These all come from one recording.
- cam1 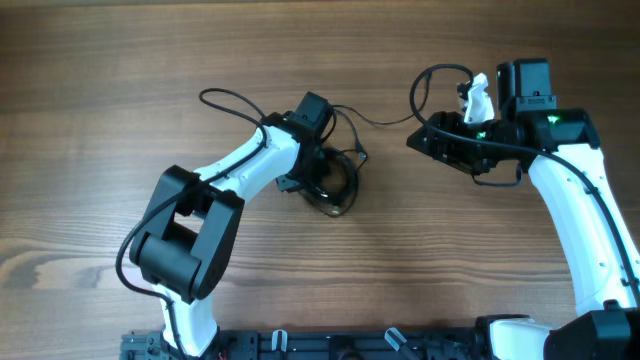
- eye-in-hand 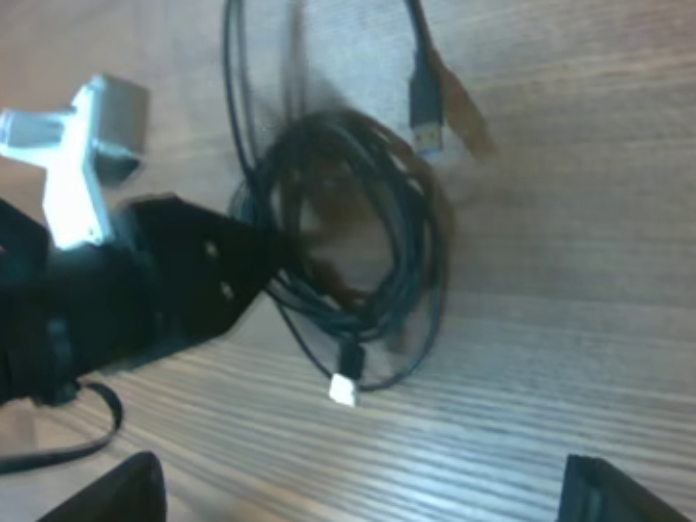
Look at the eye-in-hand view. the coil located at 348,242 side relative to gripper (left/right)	left
